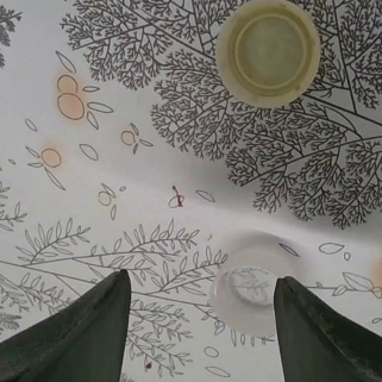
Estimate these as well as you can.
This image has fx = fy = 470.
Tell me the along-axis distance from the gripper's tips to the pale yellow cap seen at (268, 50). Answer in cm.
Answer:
About 5.1 centimeters along the axis.
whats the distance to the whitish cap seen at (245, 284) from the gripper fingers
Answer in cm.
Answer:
Approximately 4.1 centimeters.
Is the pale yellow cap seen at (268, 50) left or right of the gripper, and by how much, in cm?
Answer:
It comes to 2.1 centimeters to the right.
